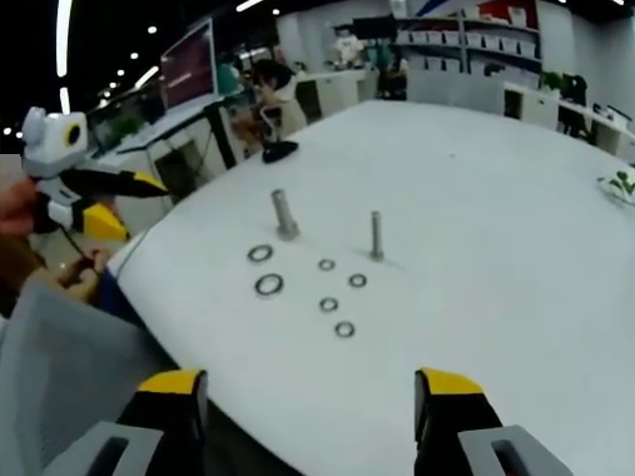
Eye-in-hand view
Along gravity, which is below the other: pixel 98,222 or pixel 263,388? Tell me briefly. Pixel 263,388 is lower.
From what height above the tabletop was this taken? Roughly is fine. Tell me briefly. It's 22 centimetres up.
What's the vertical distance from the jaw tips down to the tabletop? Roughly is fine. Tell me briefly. The tips are 9 centimetres up.
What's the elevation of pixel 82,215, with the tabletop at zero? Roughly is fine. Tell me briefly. Its height is 17 centimetres.
